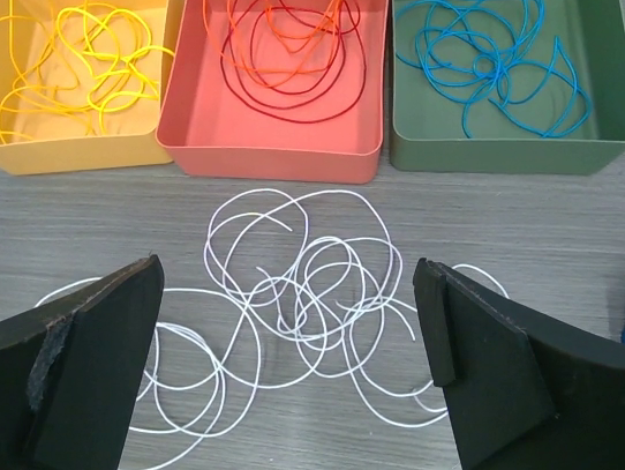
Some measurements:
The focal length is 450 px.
Point column 238, row 111 sits 43 cm from the camera.
The z-distance from the camera to point column 547, row 57 is 42 cm.
Point column 506, row 5 has a depth from the camera of 44 cm.
Of point column 76, row 131 and point column 532, row 350, the camera is farther from point column 76, row 131.
The estimated distance from point column 12, row 84 to point column 238, row 111 is 23 cm.
Point column 12, row 84 sits 43 cm from the camera.
The estimated depth of point column 82, row 96 from the camera is 45 cm.
